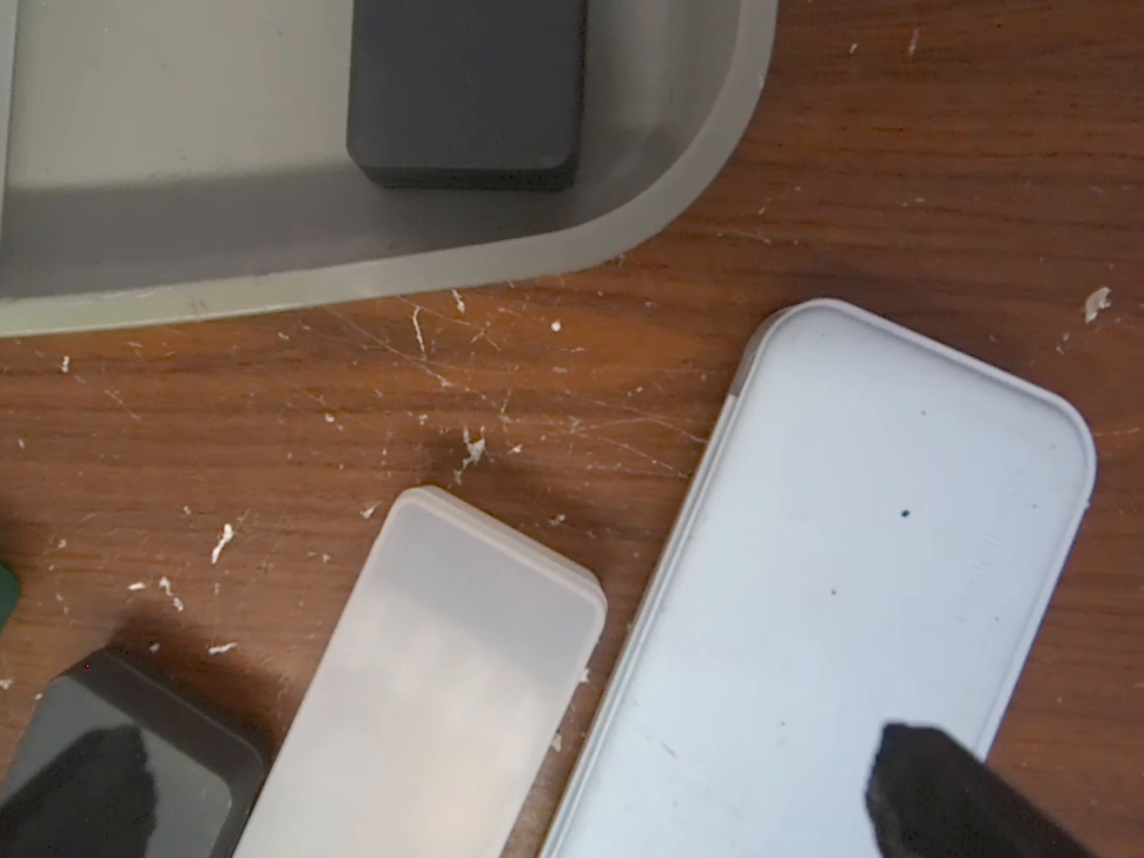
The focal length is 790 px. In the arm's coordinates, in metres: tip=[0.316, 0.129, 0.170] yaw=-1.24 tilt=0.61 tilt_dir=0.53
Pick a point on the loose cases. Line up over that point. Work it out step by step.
Loose cases: at (805, 598)
Spot straight below the gripper: (533, 585)
Offset right in the picture ≈ 0.072 m
Offset up in the picture ≈ 0.000 m
Picture right, in the arm's axes = (cos(yaw), sin(yaw)) = (cos(-1.24), sin(-1.24)) = (0.325, -0.946)
Picture up, in the arm's axes = (-sin(yaw), cos(yaw)) = (0.946, 0.325)
Move = offset right × picture right + offset up × picture up = 0.072 × (0.325, -0.946) + 0.000 × (0.946, 0.325) = (0.023, -0.068) m
New position = tip + move = (0.316, 0.129) + (0.023, -0.068) = (0.339, 0.061) m
Distance to move = √(0.023² + (-0.068)²) = 0.072 m
Already lined up (within 0.02 m)? 0.072 ≥ 0.02, so no
